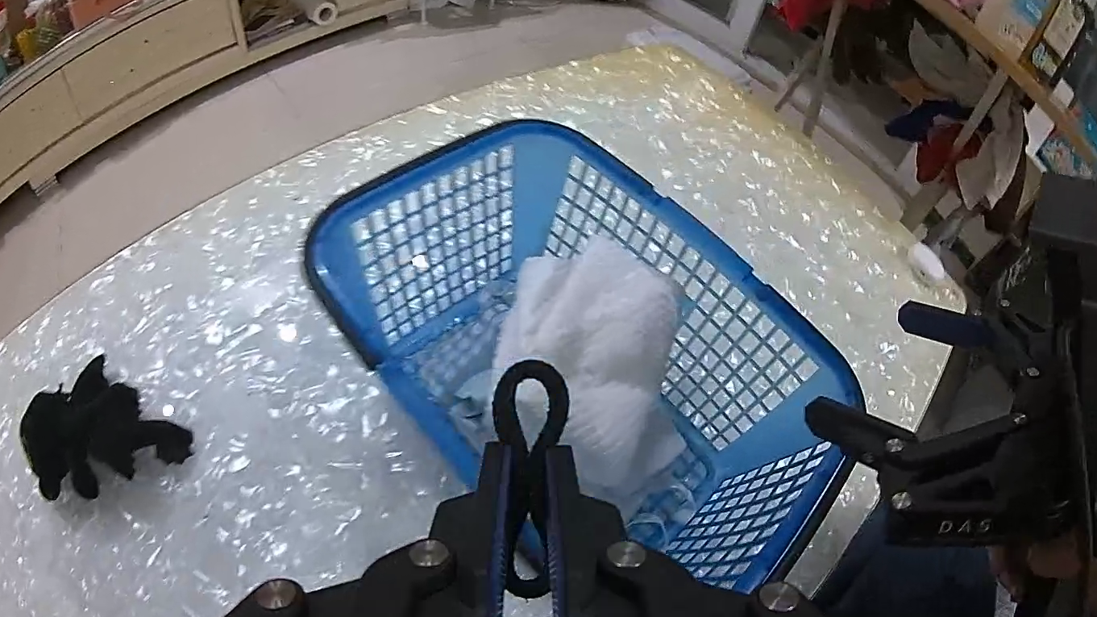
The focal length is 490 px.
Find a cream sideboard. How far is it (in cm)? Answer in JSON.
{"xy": [179, 39], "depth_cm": 95.4}
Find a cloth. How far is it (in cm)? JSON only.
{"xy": [600, 316], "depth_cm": 27.0}
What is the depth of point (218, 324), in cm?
33.0
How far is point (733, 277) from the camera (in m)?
0.239
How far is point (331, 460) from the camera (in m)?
0.291
